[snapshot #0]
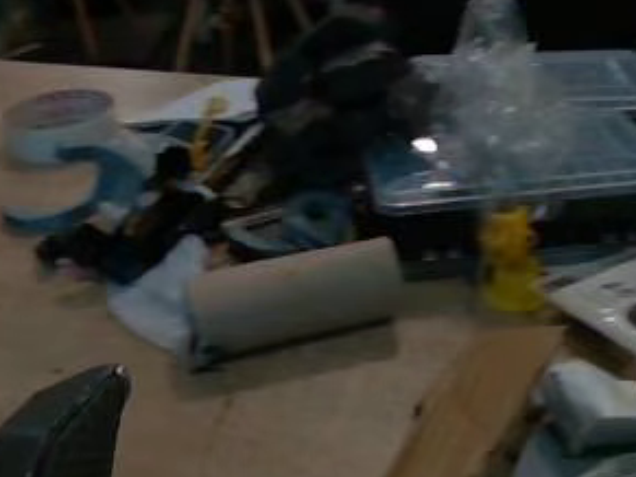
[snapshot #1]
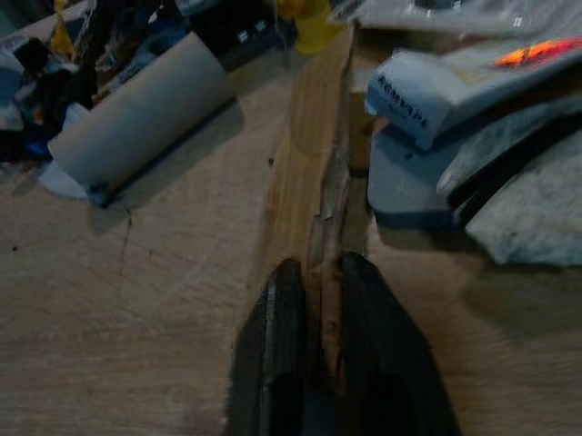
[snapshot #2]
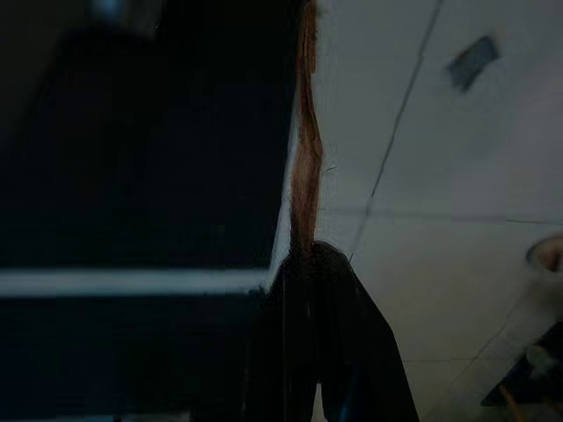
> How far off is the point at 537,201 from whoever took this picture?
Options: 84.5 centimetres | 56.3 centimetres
84.5 centimetres
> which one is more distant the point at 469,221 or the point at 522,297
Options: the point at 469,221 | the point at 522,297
the point at 522,297
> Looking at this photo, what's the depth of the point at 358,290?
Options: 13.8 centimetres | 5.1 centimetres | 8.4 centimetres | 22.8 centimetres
8.4 centimetres
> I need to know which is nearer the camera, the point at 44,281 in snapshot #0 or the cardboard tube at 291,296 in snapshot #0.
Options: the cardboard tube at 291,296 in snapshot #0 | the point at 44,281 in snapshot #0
the cardboard tube at 291,296 in snapshot #0
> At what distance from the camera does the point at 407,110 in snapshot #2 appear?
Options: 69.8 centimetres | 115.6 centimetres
69.8 centimetres
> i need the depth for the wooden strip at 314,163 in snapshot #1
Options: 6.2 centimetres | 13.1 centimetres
13.1 centimetres
